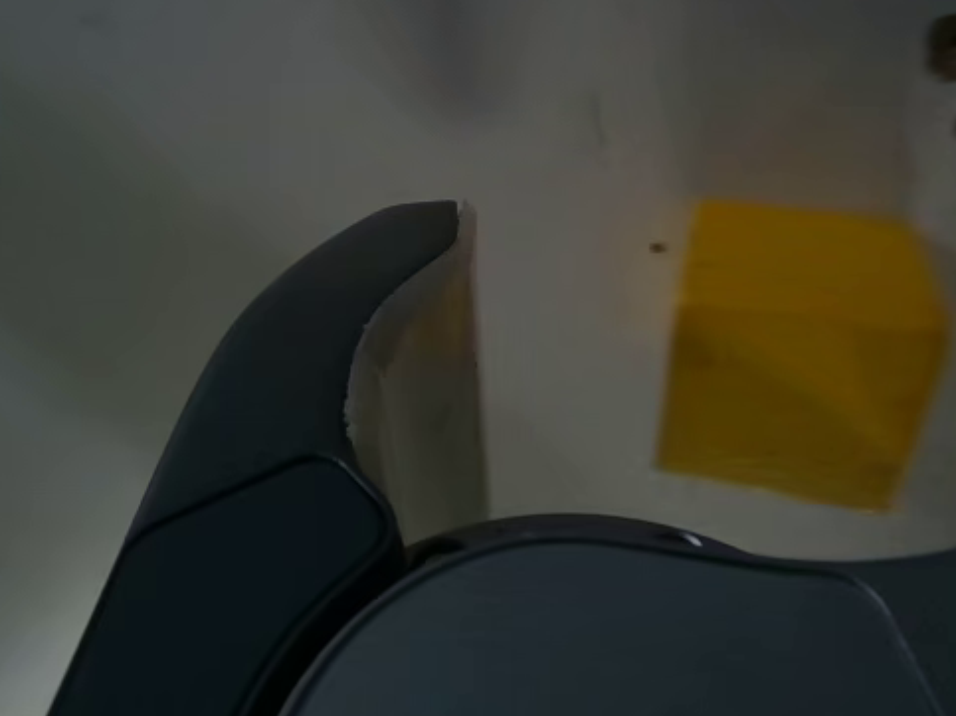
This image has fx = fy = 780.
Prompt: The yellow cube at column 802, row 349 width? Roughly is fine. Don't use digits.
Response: thirty-eight millimetres

